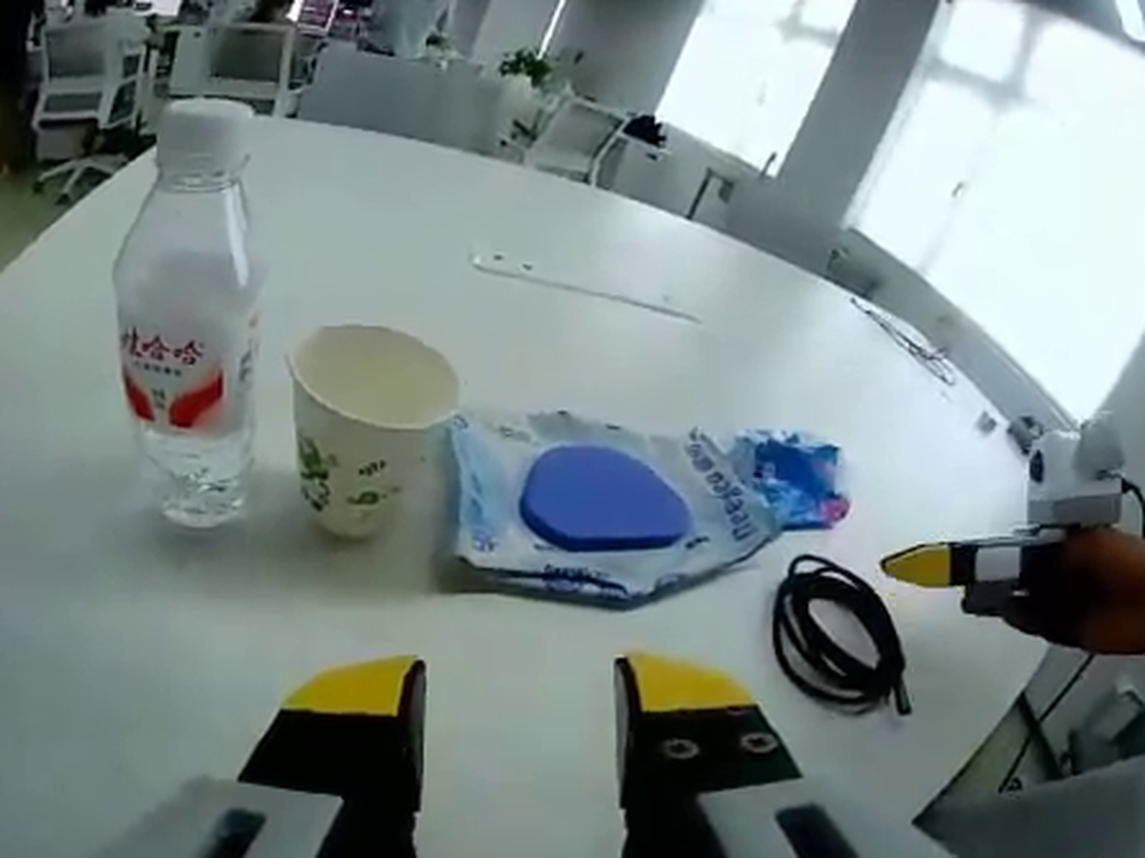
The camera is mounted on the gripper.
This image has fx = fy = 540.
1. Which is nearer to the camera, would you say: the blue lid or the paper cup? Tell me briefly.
the paper cup
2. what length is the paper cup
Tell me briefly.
I'd put the paper cup at 91 millimetres.
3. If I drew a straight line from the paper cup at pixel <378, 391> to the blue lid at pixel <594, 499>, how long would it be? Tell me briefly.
~135 millimetres
